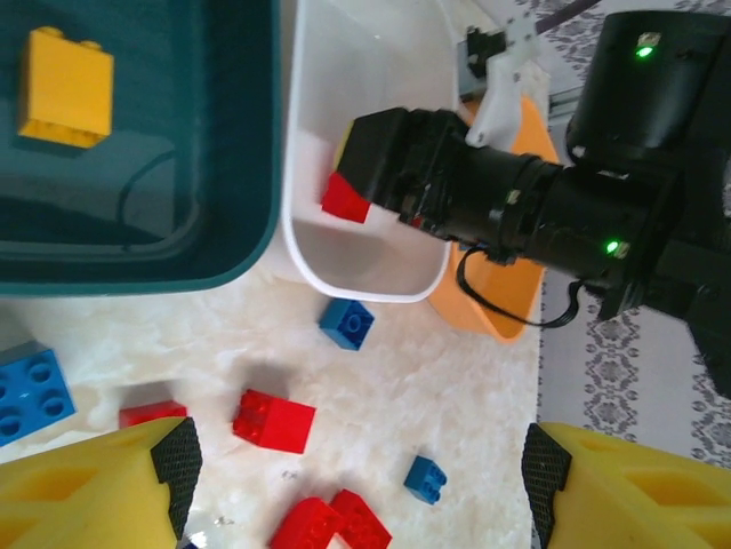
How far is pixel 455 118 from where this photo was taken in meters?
0.247

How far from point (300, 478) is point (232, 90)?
0.273 meters

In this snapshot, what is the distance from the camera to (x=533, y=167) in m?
0.241

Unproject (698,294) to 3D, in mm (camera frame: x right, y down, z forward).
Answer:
(137, 6, 178)

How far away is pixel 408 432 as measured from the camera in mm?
429

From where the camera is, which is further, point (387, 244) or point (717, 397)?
point (717, 397)

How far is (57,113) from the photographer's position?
19.7 centimetres

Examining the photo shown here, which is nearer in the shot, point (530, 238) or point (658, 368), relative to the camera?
point (530, 238)

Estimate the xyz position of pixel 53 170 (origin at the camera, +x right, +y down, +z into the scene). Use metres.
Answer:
(-0.153, -0.054, 0.223)

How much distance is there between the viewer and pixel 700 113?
0.187m

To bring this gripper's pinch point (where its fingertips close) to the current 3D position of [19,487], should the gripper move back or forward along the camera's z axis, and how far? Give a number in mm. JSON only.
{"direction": "back", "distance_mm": 28}

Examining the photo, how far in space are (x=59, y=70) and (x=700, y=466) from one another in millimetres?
257

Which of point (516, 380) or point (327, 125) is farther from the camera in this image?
point (516, 380)

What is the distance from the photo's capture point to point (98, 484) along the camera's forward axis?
6.4 centimetres

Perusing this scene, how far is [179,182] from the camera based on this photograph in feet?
0.879

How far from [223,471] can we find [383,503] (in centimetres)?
17.4

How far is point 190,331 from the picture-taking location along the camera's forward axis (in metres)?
0.277

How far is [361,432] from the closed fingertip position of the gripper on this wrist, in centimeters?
30.6

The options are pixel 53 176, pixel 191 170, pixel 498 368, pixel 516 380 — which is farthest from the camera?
pixel 516 380

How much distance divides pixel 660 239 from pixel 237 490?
28.9 centimetres

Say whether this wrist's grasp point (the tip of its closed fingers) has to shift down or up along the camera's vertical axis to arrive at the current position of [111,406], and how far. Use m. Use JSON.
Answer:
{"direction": "down", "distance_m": 0.036}

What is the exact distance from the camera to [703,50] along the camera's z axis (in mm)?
180

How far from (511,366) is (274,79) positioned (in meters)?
0.473

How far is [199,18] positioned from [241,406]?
9.68 inches

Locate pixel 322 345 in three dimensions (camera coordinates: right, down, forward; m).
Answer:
(-0.028, 0.053, 0.353)

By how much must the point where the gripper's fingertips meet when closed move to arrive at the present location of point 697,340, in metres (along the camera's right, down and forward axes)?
(0.146, -0.008, 0.098)

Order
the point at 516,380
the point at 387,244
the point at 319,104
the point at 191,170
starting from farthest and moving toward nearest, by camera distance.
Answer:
the point at 516,380 → the point at 387,244 → the point at 319,104 → the point at 191,170
